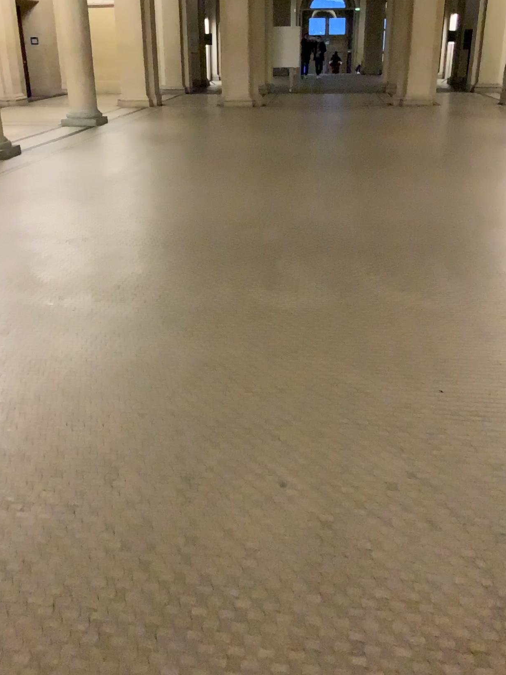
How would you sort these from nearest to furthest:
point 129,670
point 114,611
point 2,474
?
point 129,670, point 114,611, point 2,474

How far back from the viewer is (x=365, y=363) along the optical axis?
3242 millimetres

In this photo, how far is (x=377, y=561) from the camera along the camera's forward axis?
2006mm

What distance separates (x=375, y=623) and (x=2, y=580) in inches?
42.6

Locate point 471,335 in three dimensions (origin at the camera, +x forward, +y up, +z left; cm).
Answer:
(353, 1, -117)

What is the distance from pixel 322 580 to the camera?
1940 mm

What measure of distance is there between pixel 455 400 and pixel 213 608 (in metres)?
1.53

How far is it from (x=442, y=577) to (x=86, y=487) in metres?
1.24

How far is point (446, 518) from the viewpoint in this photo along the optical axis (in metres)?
2.19

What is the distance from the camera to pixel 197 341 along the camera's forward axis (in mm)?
3498

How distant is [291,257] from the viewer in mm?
4750

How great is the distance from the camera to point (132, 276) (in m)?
4.44

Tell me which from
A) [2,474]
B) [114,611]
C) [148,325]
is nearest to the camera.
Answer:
[114,611]

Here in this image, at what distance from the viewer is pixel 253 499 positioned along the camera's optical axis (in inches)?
90.1

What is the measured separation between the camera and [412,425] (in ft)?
8.94

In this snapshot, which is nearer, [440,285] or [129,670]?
[129,670]

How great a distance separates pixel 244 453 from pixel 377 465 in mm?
507

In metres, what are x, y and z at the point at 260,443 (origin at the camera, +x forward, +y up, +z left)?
(2.61, -0.42, -0.03)

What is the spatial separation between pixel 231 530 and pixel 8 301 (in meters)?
2.58

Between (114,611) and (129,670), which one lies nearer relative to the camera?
(129,670)

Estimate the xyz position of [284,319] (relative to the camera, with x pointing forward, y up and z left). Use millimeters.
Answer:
(3751, 102, -181)

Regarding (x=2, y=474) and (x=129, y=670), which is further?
(x=2, y=474)

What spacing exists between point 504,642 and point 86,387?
2.02 metres
